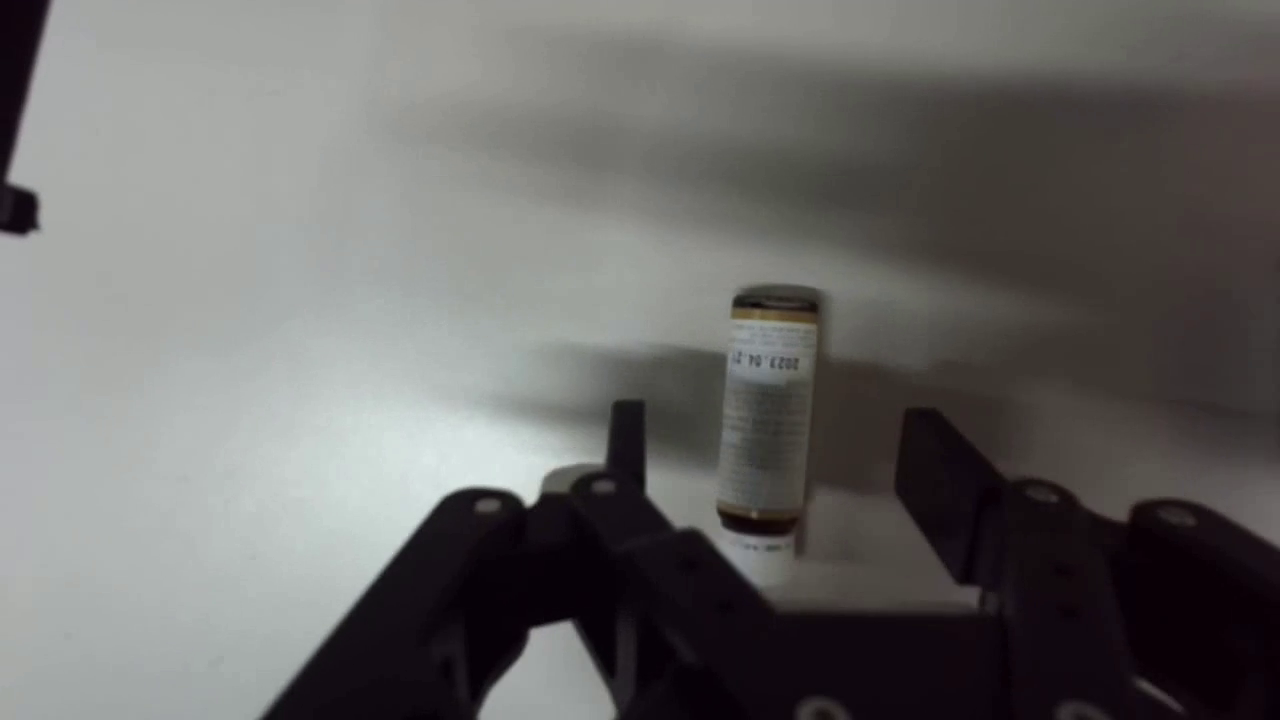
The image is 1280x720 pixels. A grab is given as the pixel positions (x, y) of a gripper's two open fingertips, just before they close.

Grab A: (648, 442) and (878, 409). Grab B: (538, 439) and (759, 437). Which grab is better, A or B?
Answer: A

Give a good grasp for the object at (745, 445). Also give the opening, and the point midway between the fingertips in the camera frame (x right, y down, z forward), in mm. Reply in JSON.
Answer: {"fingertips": [[682, 437], [837, 445]], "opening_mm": 45, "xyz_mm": [33, 22, 210]}

